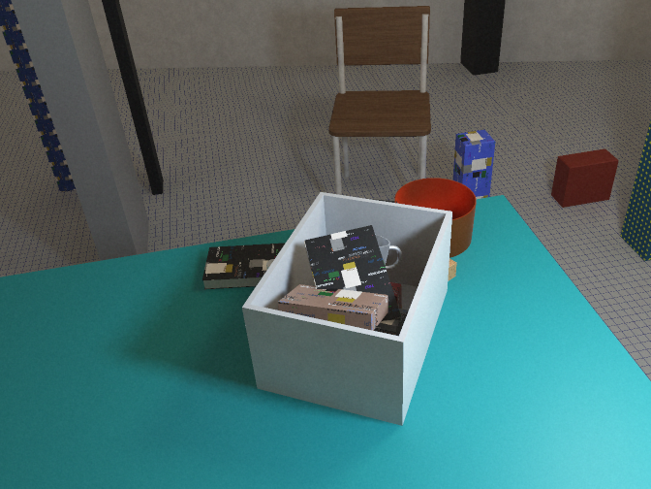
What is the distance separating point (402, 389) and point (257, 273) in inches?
21.13

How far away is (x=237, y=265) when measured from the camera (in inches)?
62.06

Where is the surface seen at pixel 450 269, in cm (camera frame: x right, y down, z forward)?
(29.3, 5.8, 150.7)

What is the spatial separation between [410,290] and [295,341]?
1.384 feet

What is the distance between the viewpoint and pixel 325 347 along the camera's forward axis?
1.151 metres

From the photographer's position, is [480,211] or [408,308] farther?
[480,211]

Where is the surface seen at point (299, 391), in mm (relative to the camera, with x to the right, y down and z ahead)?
(-50, 285, 1254)

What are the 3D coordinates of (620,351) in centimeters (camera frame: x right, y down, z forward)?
(60.2, 21.9, 131.7)

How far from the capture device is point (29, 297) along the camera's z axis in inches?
61.92

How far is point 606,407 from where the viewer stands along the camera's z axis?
1.210 meters

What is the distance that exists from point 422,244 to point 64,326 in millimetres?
836

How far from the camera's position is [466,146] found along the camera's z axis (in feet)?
8.537

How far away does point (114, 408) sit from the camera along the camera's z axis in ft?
4.199

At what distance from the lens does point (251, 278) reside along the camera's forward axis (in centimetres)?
154.0

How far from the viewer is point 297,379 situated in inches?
48.62

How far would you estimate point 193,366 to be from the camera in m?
1.358

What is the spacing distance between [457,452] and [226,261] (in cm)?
73.0

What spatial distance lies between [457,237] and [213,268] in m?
0.597

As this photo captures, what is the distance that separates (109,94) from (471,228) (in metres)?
1.716
